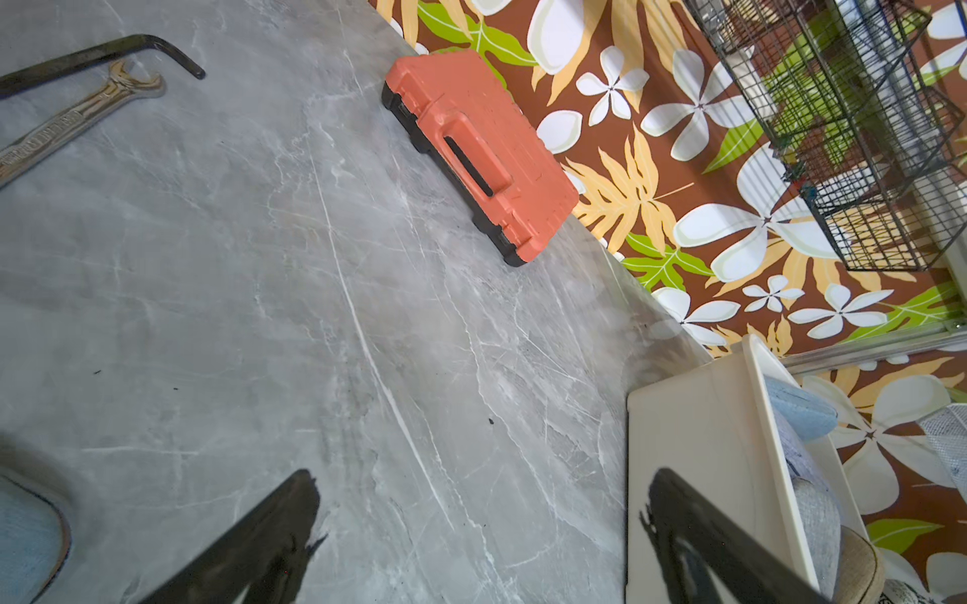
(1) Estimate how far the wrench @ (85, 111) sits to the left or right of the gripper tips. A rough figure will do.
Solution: left: 27 centimeters
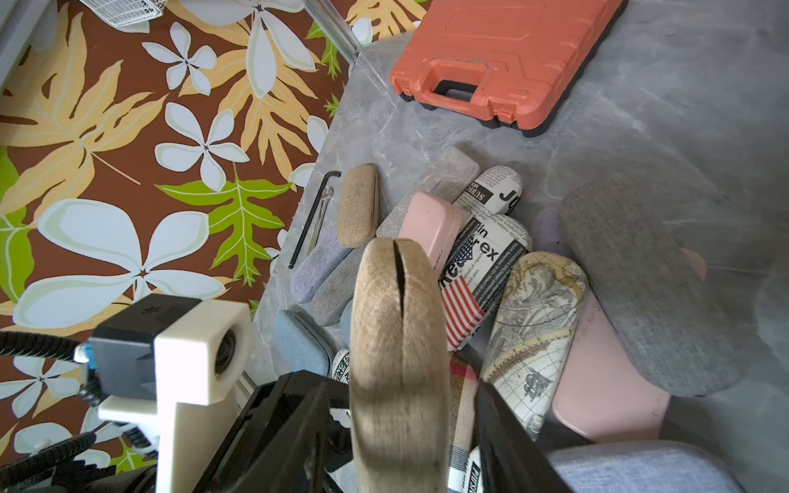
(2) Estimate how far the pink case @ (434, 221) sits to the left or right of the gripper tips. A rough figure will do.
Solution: right: 4 centimeters
